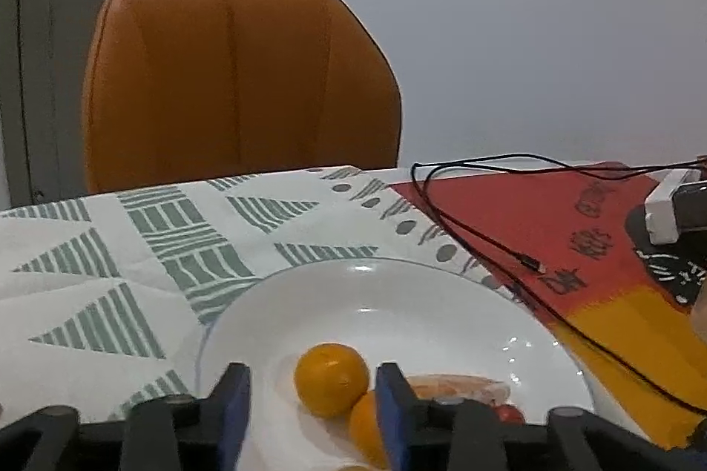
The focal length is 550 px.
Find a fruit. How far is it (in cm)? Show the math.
Location: (331, 374)
Edges: (300, 399), (361, 357)
Span in pixels = √((361 - 300)² + (399 - 357)²) = 74 px
Actual span ≈ 3.7 cm
Depth = focal length · actual span / span in pixels = 550 · 3.7 / 74 = 27.5 cm
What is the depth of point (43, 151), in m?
1.503
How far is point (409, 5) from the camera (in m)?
1.162
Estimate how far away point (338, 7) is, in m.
0.779
